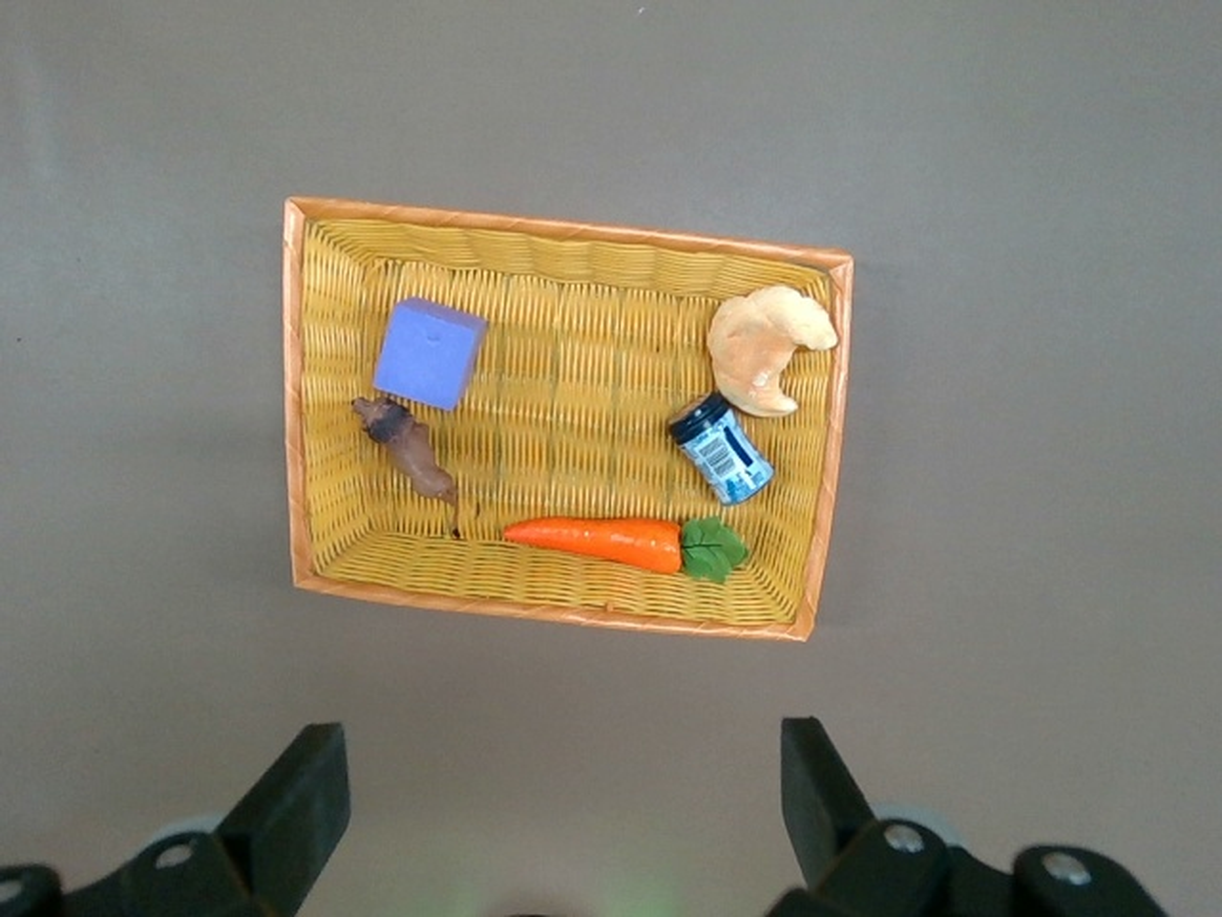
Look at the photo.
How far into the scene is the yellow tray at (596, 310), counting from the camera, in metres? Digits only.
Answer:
0.561
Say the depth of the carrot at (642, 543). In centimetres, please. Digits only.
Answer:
55.7
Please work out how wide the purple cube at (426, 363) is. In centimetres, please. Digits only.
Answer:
6.2
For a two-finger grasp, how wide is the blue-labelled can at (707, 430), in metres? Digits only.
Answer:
0.042
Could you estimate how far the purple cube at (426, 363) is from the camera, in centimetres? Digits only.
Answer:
50.9
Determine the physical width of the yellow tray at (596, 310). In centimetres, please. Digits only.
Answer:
27.8
